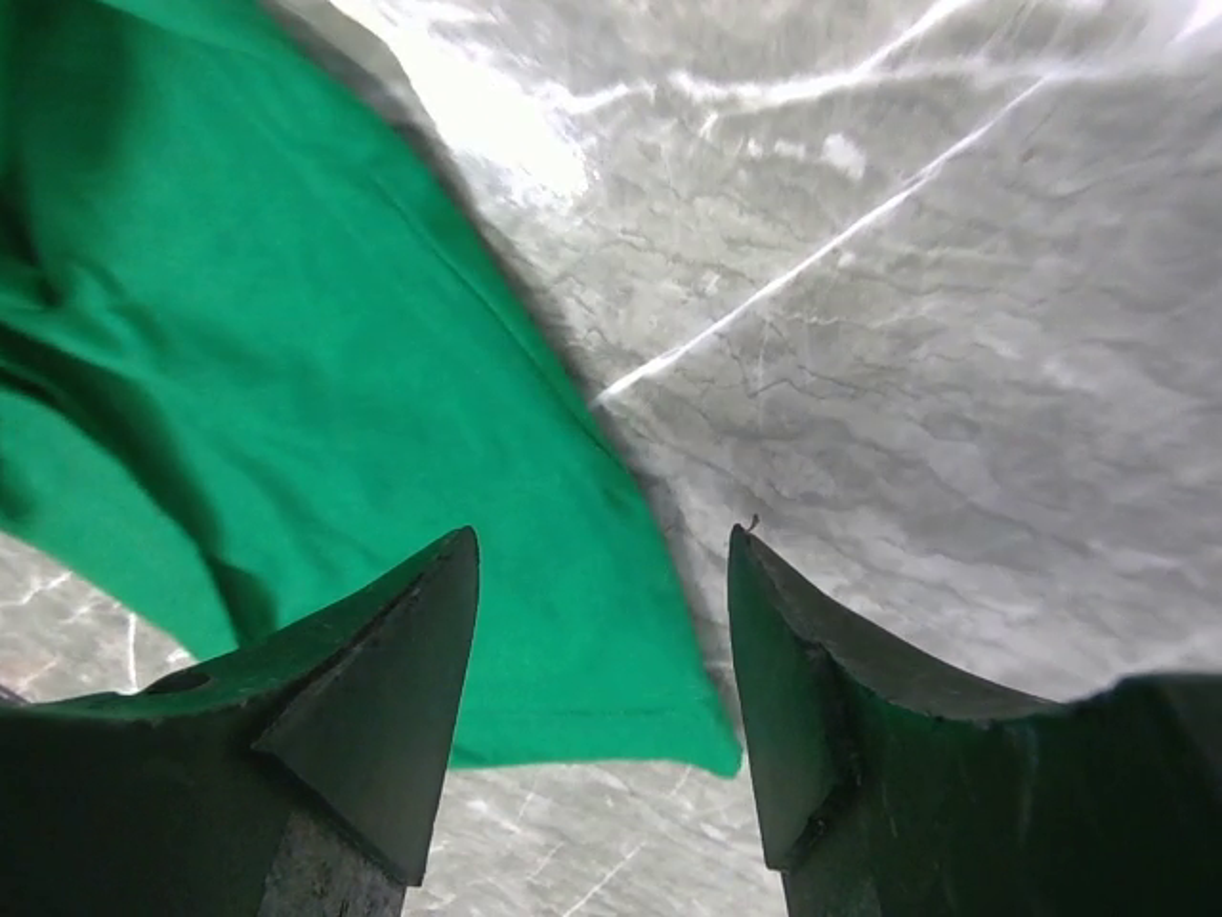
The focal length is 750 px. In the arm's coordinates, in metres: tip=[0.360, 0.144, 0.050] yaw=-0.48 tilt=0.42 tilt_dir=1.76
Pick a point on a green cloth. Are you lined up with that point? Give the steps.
Green cloth: pixel (277, 373)
Going straight down, the gripper lands at: (646, 456)
Error right in the image ≈ -0.097 m
Error up in the image ≈ 0.011 m
Image right, in the arm's axes = (cos(yaw), sin(yaw)) = (cos(-0.48), sin(-0.48)) = (0.887, -0.462)
Image up, in the arm's axes = (-sin(yaw), cos(yaw)) = (0.462, 0.887)
Move = error right × image right + error up × image up = -0.097 × (0.887, -0.462) + 0.011 × (0.462, 0.887) = (-0.081, 0.055) m
Target = tip + move = (0.360, 0.144) + (-0.081, 0.055) = (0.279, 0.199) m
Distance to move = √((-0.081)² + 0.055²) = 0.098 m
Lined up (within 0.02 m)? 0.098 ≥ 0.02, so no
